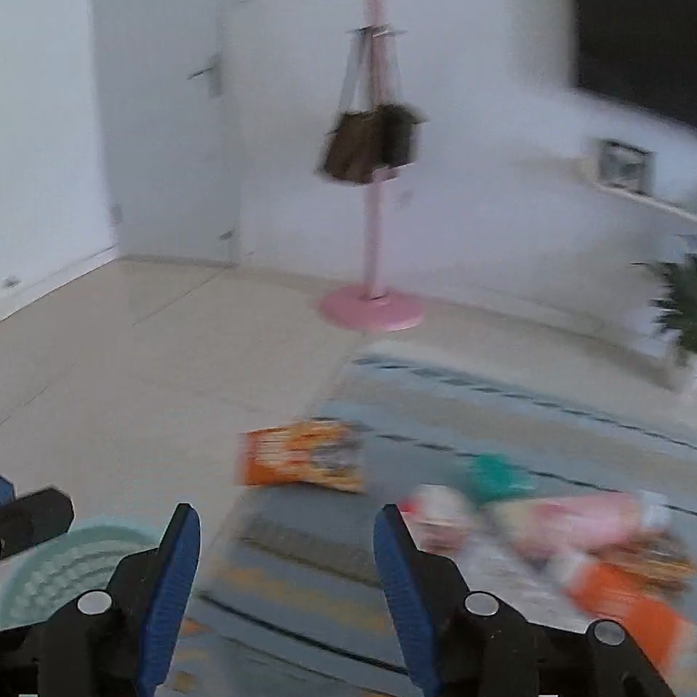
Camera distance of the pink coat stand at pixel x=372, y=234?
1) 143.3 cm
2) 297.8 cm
1
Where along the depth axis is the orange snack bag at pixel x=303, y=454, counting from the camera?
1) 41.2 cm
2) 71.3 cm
1
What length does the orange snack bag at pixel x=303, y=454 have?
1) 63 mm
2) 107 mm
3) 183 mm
2
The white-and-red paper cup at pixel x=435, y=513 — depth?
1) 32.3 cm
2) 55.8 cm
1
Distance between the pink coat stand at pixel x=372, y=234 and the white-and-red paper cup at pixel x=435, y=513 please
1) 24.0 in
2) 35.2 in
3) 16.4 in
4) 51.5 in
4
